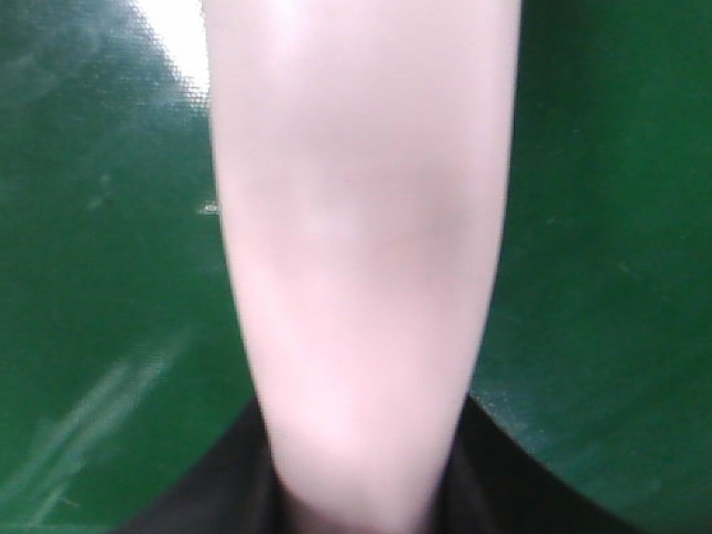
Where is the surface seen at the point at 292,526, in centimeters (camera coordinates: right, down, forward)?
(-1.0, 4.0, 9.8)

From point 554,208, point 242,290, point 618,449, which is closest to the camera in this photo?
point 242,290

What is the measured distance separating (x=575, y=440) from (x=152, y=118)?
5.49 inches

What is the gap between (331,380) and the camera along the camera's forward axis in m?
0.085

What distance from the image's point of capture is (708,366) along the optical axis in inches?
6.58

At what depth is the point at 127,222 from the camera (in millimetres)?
160

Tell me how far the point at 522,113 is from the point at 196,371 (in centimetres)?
10.8

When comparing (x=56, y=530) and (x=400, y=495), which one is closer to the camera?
(x=400, y=495)

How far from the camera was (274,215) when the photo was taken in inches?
3.16

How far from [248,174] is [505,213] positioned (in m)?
0.091

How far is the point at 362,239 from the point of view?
0.079 meters

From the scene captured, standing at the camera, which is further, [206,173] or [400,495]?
[206,173]

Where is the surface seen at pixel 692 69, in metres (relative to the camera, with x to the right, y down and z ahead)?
(0.076, -0.045, 0.143)

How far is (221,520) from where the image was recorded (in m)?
0.070

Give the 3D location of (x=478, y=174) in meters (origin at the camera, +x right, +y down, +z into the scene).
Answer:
(0.016, -0.012, 0.083)

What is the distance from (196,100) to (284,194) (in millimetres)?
82

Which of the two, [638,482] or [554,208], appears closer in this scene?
[554,208]

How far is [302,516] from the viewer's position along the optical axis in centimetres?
9.5

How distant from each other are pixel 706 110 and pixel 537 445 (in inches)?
3.76

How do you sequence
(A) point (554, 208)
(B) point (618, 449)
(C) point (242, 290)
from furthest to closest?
(B) point (618, 449)
(A) point (554, 208)
(C) point (242, 290)

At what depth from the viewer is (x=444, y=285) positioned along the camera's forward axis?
85 millimetres

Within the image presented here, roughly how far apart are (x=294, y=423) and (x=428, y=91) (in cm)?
4.9

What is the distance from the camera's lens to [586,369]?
16.9 cm
